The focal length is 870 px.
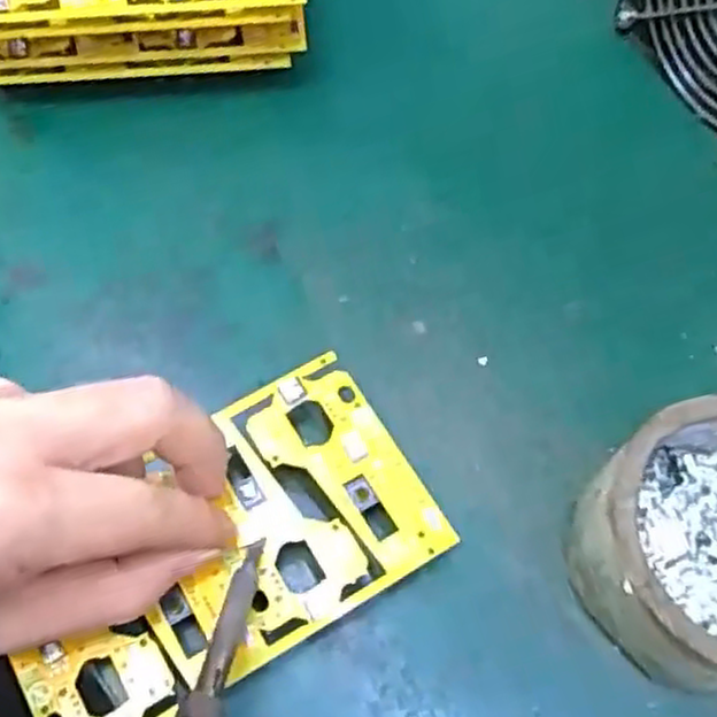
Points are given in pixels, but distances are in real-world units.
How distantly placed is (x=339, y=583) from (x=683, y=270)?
19.0cm

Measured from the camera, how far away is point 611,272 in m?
0.357

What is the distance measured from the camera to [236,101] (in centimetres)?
38.2

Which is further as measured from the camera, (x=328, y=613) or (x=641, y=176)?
(x=641, y=176)

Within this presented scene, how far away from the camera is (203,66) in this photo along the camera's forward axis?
363mm

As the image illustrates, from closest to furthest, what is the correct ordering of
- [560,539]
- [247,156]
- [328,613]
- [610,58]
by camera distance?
[328,613] → [560,539] → [247,156] → [610,58]

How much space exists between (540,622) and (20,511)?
17.6 cm

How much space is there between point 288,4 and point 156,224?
102 mm

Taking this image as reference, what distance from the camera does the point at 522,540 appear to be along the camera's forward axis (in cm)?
30.8

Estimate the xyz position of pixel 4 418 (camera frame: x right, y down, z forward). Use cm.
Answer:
(-9.2, 1.5, 21.9)

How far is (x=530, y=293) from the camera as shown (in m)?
0.349

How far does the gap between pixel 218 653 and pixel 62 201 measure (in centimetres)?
20.3

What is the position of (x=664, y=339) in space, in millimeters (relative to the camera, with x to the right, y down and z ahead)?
(116, -8, 344)

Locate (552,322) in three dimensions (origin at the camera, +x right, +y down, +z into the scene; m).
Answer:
(0.074, -0.015, 0.344)

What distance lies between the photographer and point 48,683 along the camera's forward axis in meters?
0.262

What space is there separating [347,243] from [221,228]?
52mm

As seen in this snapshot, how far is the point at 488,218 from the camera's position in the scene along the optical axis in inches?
14.34

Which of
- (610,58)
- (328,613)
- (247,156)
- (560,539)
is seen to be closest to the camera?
(328,613)

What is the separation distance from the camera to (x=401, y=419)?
32.3 centimetres

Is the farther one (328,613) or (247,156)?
(247,156)

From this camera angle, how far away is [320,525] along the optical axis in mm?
287

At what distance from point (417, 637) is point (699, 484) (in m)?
0.112
